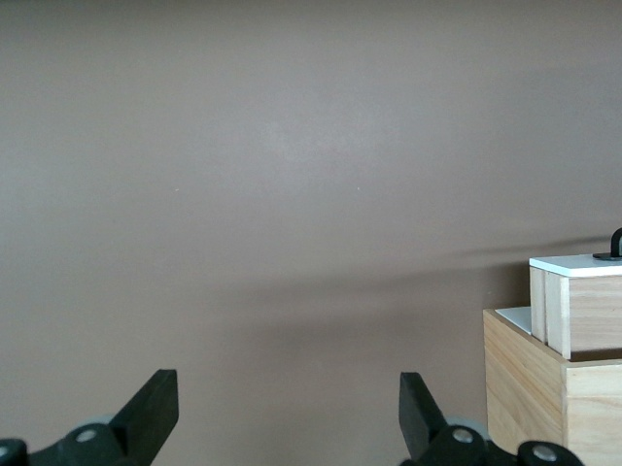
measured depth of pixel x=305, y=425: 24 in
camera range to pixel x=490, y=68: 21 in
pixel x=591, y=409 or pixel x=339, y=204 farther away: Pixel x=339, y=204
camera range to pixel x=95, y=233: 23 in
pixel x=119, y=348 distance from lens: 24 in
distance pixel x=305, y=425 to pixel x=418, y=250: 13 in
